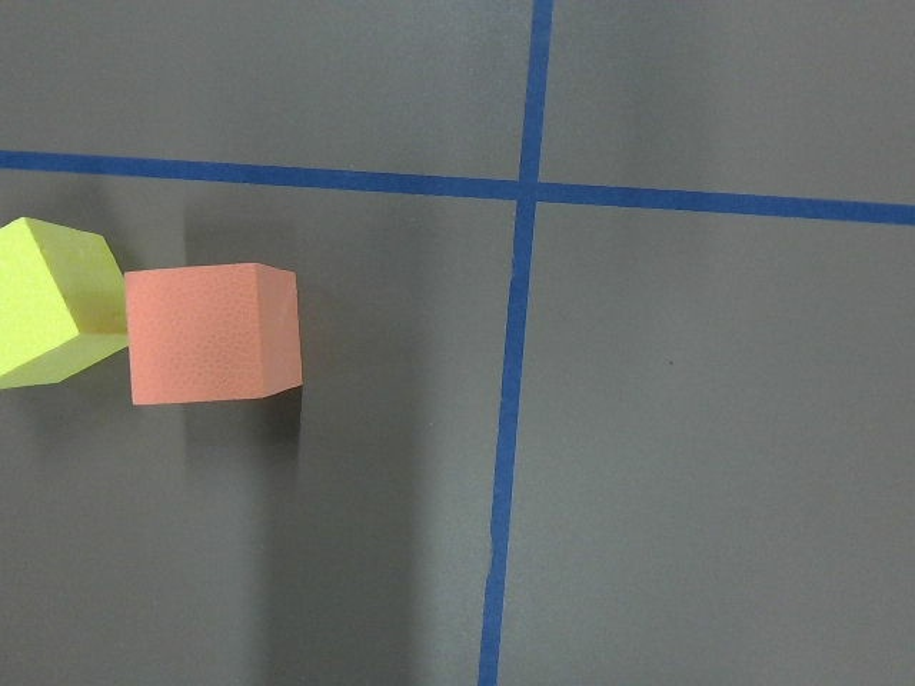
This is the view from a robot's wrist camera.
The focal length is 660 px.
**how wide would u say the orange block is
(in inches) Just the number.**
3.2

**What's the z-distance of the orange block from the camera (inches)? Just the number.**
11.5

